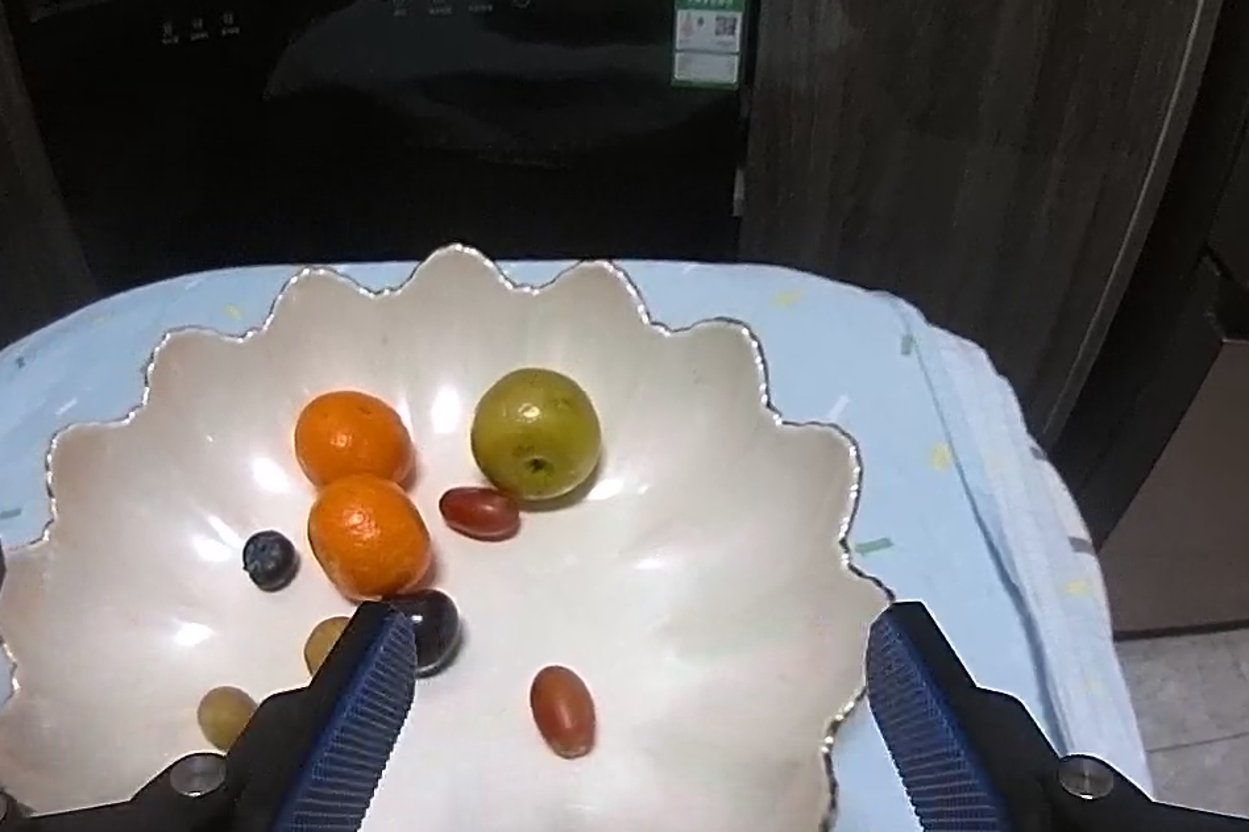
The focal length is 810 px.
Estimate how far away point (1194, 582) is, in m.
0.67
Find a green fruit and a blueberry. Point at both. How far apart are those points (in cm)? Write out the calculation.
Green fruit: at (535, 435), depth ≈ 28.3 cm
Blueberry: at (268, 560), depth ≈ 27.2 cm
Difference in the image plane ≈ 11.0 cm
Depth difference = 28.3 - 27.2 = 1.1 cm
Total distance = sqrt(difference in the image plane^2 + depth difference^2) = sqrt(11.0^2 + 1.1^2) = 11.1 cm
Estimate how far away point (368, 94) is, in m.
0.52
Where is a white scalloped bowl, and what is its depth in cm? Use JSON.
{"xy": [696, 485], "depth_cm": 29.1}
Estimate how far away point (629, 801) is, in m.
0.22
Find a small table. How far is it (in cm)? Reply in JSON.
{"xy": [999, 485], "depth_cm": 31.5}
